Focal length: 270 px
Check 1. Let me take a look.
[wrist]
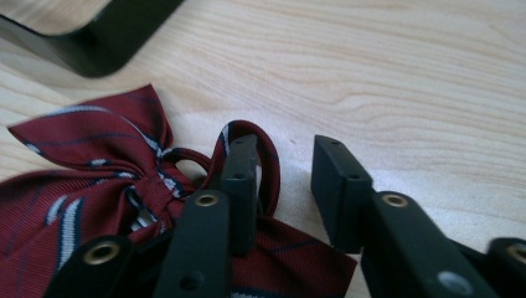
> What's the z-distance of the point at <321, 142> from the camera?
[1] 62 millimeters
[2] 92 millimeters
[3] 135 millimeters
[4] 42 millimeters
2
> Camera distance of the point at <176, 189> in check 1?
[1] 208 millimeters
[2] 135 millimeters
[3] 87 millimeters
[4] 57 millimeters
3
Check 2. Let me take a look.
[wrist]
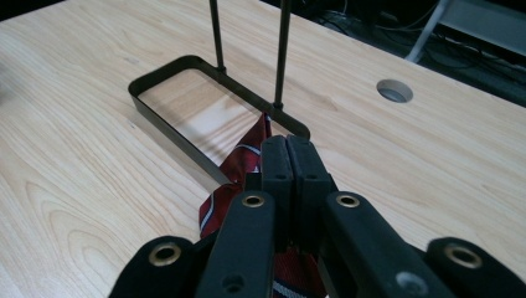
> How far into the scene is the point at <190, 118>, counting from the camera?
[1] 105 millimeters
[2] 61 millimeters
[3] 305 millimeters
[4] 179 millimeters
3
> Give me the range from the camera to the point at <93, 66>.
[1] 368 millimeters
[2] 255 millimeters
1
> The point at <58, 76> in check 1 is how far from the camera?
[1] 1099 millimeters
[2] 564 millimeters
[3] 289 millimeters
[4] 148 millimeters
4
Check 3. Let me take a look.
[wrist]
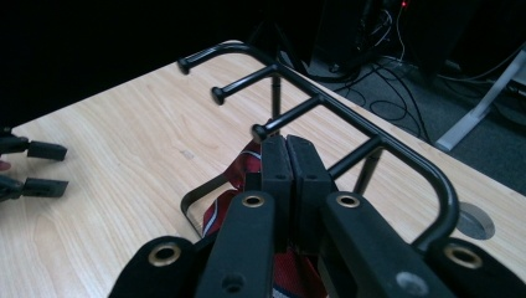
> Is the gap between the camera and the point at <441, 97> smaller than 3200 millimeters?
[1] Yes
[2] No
1
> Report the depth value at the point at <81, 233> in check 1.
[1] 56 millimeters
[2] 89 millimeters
2
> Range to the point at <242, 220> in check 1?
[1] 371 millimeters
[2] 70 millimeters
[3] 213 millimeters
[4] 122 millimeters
2
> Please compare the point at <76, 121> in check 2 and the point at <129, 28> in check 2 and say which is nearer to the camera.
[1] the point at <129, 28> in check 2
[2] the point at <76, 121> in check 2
2
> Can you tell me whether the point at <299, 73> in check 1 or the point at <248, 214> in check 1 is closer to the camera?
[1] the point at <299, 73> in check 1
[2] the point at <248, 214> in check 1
2
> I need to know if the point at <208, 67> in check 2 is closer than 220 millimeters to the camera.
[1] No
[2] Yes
1
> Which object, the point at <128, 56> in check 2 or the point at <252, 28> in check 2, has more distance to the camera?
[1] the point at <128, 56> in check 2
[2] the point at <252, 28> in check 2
2
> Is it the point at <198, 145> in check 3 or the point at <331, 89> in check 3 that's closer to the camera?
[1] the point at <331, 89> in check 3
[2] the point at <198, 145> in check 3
2
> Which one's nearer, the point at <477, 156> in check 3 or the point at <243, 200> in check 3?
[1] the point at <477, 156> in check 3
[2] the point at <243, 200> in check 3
2
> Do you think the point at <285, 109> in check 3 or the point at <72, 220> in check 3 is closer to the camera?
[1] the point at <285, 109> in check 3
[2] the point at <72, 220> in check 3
2
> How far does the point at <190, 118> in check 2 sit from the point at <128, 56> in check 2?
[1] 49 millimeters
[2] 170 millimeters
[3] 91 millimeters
2
